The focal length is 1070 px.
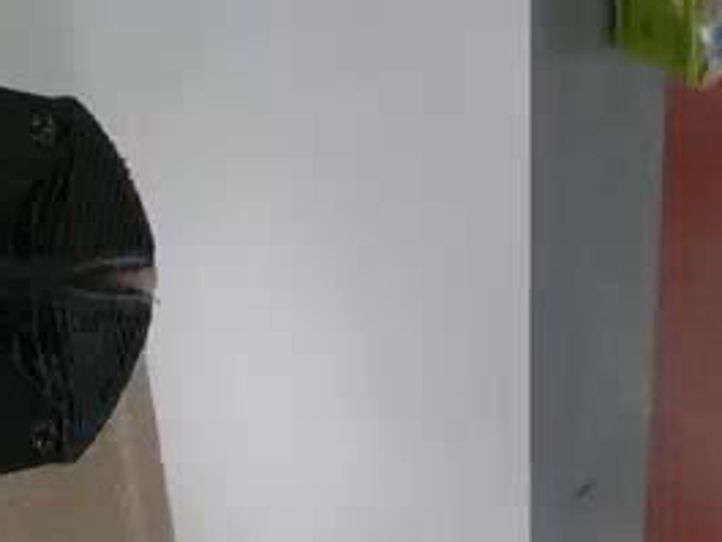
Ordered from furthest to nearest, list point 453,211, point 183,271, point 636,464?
1. point 636,464
2. point 453,211
3. point 183,271

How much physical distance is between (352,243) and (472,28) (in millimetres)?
96

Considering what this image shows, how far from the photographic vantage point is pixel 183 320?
0.354 meters

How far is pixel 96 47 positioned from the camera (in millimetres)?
306

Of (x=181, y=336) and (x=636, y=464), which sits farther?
(x=636, y=464)

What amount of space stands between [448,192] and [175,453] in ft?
0.483

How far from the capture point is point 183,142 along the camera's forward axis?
33.5 cm

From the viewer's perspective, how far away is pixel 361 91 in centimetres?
38.0

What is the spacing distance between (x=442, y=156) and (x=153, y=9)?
14.2 centimetres

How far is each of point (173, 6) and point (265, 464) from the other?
0.169 metres

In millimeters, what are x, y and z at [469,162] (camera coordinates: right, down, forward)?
(45, -44, 434)

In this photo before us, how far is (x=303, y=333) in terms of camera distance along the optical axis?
394 millimetres

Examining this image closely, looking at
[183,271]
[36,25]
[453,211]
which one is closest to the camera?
[36,25]

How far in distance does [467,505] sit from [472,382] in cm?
6.6

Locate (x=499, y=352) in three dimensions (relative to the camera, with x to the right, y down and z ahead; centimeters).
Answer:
(6.4, 3.7, 48.6)

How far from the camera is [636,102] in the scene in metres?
2.119

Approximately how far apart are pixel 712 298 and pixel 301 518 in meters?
2.428

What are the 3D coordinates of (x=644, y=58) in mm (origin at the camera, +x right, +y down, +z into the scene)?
(530, -399, 1957)

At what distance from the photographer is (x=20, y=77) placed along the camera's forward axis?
293 millimetres

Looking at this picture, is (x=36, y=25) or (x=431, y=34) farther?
(x=431, y=34)

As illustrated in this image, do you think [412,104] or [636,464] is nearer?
[412,104]

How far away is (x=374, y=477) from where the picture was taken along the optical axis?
446 mm

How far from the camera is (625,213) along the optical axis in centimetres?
221.2
